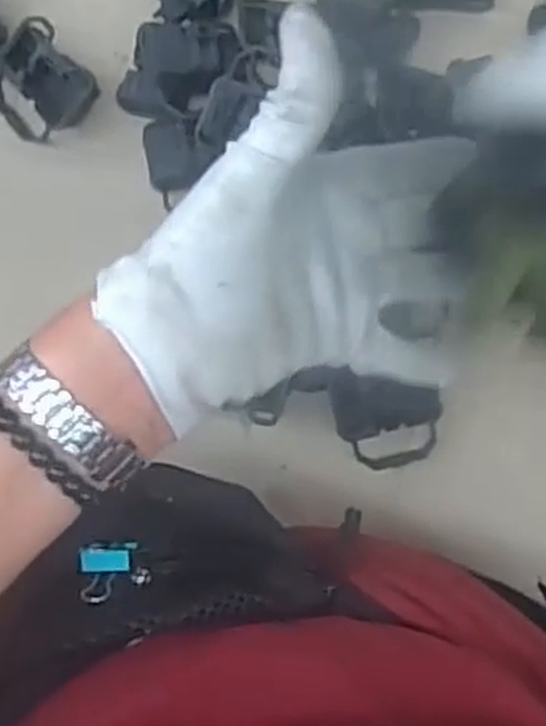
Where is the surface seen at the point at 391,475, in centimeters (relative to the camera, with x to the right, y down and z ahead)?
(8.2, 7.8, 60.1)

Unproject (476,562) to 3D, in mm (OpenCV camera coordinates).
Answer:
(138, 135, 589)

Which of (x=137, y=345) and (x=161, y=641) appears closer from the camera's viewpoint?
(x=137, y=345)

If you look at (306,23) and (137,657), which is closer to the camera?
(306,23)

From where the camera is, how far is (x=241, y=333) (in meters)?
0.311

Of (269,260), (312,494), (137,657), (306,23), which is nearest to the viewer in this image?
(306,23)

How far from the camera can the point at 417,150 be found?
36.5 cm

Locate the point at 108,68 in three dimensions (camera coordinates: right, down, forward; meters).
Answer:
(-0.118, -0.213, 0.634)

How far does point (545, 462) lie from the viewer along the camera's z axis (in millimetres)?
575

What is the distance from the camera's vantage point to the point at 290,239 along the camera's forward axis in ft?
1.016

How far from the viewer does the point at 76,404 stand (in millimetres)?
306

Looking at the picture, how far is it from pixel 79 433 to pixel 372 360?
130 mm

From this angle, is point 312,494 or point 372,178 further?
point 312,494

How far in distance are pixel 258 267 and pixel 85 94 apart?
37.2 cm

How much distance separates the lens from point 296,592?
358mm

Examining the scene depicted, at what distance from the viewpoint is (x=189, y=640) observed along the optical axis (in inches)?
13.50

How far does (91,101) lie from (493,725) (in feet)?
1.627

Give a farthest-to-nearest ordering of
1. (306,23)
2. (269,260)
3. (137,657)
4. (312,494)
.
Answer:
(312,494) → (137,657) → (269,260) → (306,23)

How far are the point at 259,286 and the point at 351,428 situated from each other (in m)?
0.283

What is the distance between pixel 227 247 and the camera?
11.53 inches

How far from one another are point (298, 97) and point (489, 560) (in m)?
0.404

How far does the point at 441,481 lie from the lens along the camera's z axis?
595 millimetres

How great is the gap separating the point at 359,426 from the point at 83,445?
0.292 metres
